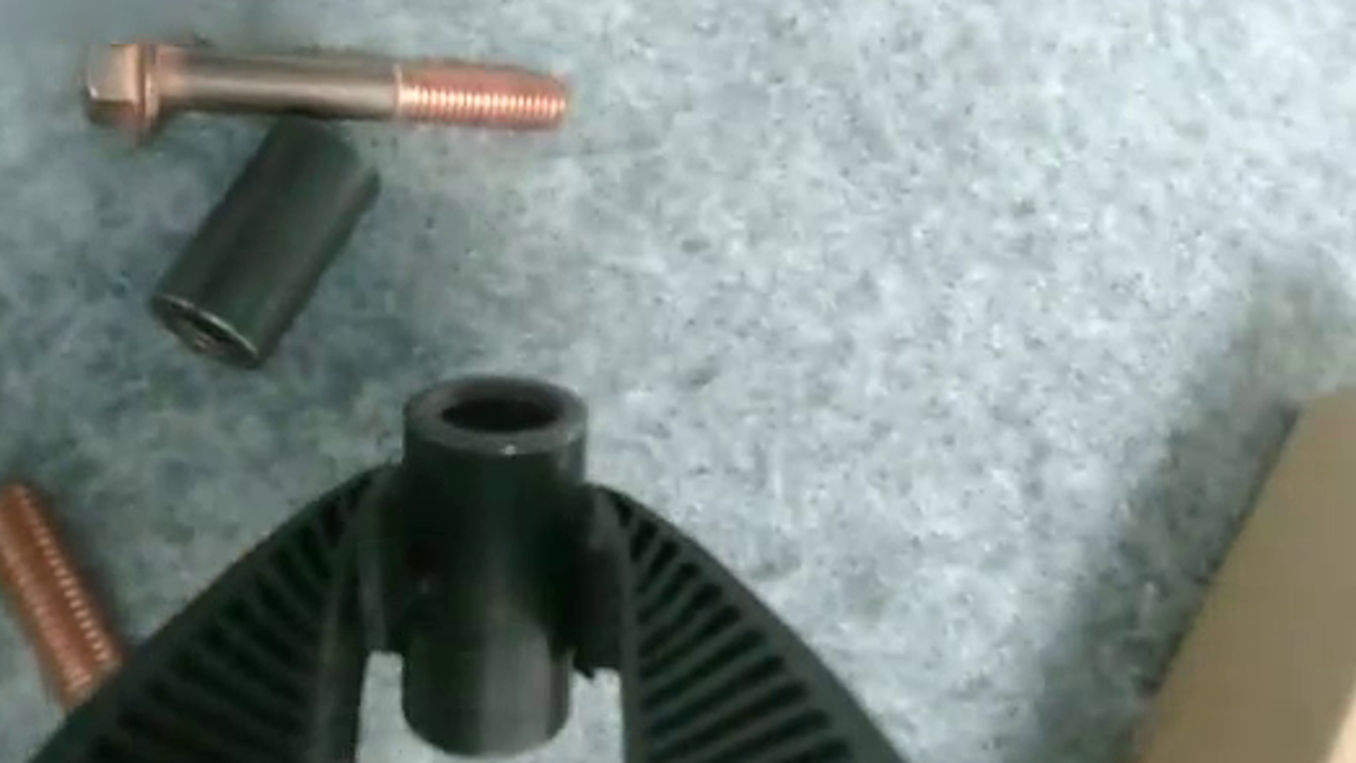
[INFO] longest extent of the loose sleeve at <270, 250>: 3.8 centimeters.
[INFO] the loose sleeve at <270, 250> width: 1.8 centimeters.
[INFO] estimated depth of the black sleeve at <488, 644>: 11.8 centimeters.
